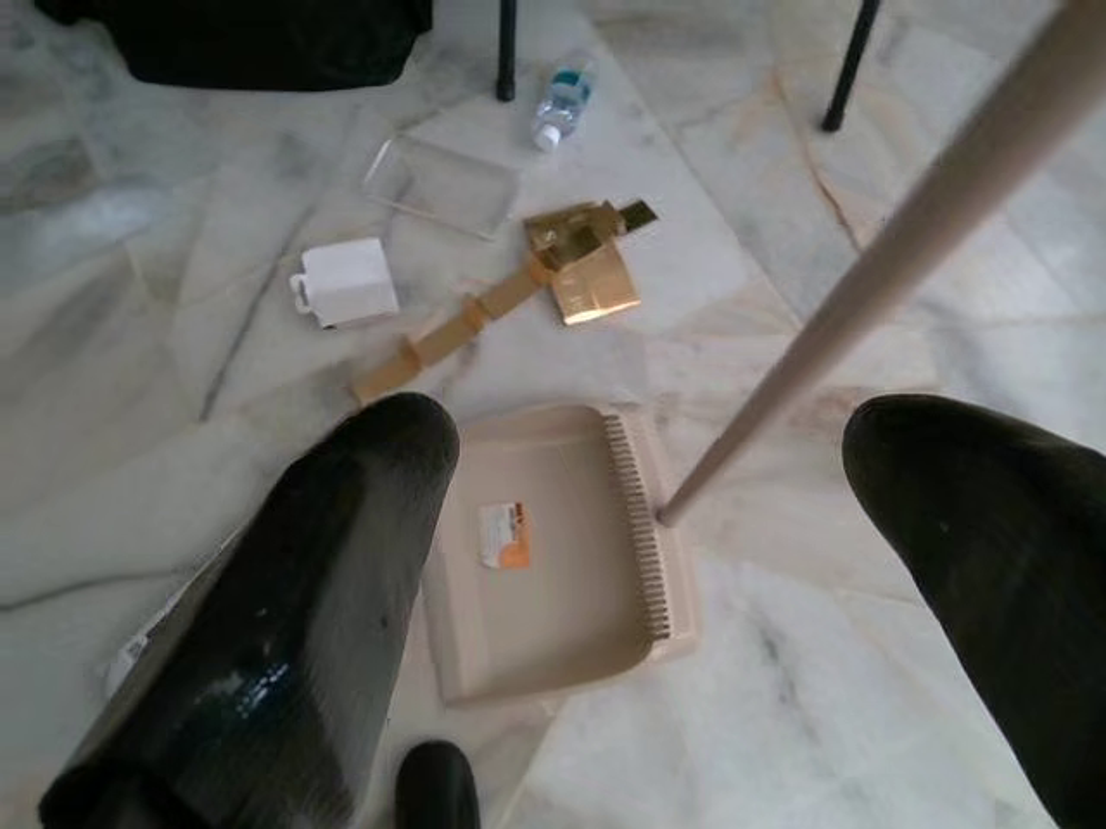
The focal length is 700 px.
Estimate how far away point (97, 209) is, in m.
0.783
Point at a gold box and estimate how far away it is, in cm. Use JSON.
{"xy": [588, 259], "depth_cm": 75.9}
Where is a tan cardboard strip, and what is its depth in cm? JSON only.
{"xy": [441, 337], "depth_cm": 72.9}
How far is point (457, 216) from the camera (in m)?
0.793
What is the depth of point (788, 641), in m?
0.654
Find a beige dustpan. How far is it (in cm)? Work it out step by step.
Location: (553, 570)
Opposite edges: (524, 410), (576, 689)
Span in the image = sqrt((576 - 524)**2 + (689 - 410)**2) = 284 px
Physical span ~ 26.1 cm
Depth = focal length * physical span / span in the image = 700 * 26.1 / 284 = 64.3 cm
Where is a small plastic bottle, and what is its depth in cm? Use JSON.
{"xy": [560, 106], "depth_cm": 82.3}
